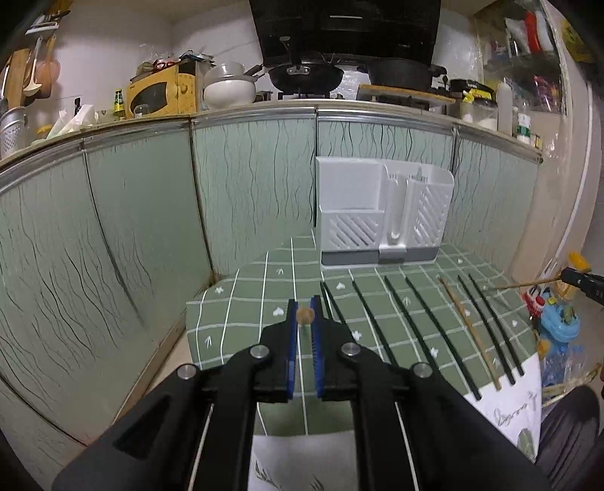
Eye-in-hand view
Give the depth of the white utensil holder at column 380, row 211 relative to the camera. (in m) Tell me briefly. Answer: Estimated at 0.354 m.
Roughly how far is the spot at column 447, row 222 from the white utensil holder at column 380, row 211 in the actual scene in m? Tell me briefly. Answer: I'd say 0.501 m.
The spot at column 381, row 240 is how far from the camera in m? Tell me briefly. Answer: Estimated at 0.387 m.
distance from camera to the spot at column 150, row 289 in m? Tell me briefly. Answer: Roughly 0.599 m from the viewpoint.
What's nearer the camera in this picture, the spot at column 190, row 107 or the spot at column 485, row 346? Tell me briefly. Answer: The spot at column 485, row 346 is the nearer one.
Quick one: depth of the spot at column 136, row 175 in m? Tell me briefly. Answer: Roughly 0.497 m from the viewpoint.
Not the pixel distance, the real one: how far is the spot at column 190, row 107 from the spot at column 170, row 91 in m? Tell me briefly. Answer: I'd say 0.147 m.
